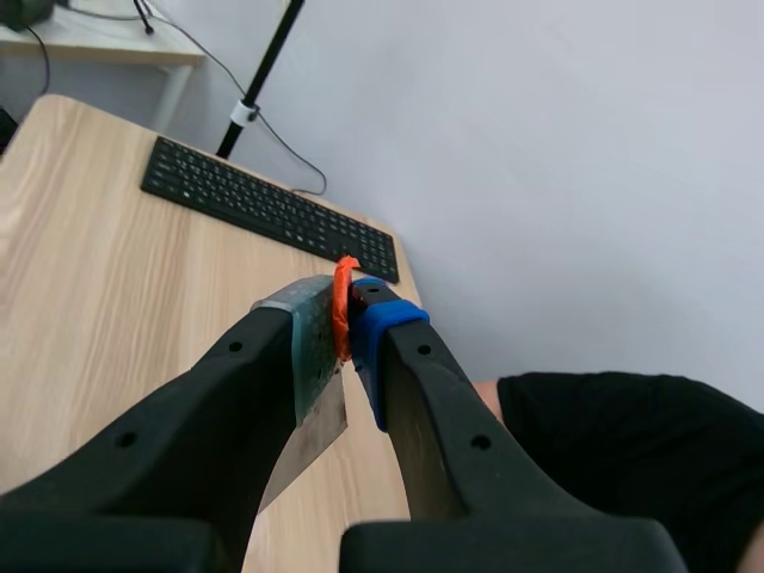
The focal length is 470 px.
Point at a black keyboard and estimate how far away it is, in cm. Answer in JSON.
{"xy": [182, 176], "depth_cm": 64.0}
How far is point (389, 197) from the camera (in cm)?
89.7
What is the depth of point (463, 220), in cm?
85.5
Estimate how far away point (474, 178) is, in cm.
81.8
